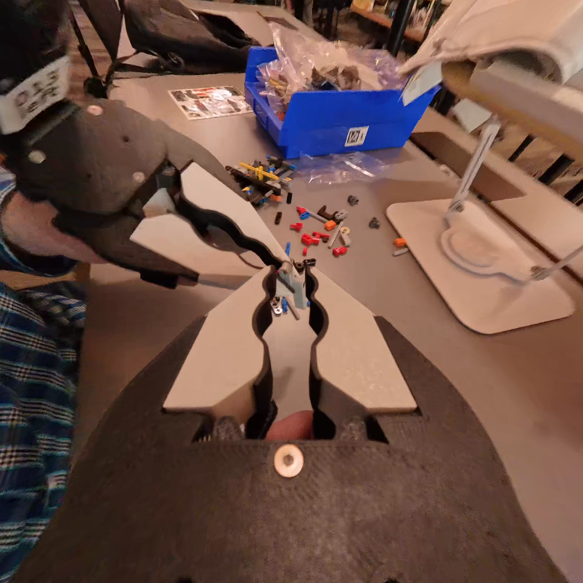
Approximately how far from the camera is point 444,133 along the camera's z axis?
56.9 cm

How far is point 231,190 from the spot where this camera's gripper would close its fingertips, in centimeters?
6.6

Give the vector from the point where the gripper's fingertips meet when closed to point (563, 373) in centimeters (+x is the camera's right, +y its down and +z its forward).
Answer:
(27.9, 9.9, 9.9)

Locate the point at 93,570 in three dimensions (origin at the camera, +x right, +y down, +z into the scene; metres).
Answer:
(-0.030, 0.042, 0.037)

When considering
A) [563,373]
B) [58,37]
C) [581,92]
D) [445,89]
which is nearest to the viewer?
[58,37]

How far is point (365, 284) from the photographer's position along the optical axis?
0.294 meters

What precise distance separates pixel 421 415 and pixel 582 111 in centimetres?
26.8

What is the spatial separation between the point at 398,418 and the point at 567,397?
30.7cm

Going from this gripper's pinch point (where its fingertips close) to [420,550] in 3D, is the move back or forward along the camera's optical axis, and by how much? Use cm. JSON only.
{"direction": "back", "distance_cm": 11.3}

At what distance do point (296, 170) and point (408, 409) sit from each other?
422 millimetres

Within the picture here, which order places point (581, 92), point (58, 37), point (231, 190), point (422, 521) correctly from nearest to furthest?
1. point (422, 521)
2. point (58, 37)
3. point (231, 190)
4. point (581, 92)

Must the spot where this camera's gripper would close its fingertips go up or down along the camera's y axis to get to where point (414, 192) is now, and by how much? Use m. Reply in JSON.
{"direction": "up", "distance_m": 0.153}

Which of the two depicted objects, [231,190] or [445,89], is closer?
[231,190]

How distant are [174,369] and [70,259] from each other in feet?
0.735

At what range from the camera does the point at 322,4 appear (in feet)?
11.189

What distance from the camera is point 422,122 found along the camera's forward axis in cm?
59.4

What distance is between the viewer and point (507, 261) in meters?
0.330

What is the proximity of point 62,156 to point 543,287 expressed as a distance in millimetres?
480

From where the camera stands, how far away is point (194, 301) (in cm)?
25.9

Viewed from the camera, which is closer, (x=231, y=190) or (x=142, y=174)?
(x=142, y=174)

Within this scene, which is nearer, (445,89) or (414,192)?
(414,192)

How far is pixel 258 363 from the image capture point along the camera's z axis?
75 mm

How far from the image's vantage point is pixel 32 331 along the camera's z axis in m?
0.172

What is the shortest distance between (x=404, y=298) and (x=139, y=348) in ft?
0.929

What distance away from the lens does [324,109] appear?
0.380 m

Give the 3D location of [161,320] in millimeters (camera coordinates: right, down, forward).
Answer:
(-129, 29, 243)

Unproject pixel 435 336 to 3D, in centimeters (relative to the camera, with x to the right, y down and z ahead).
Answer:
(15.5, 4.9, 26.2)
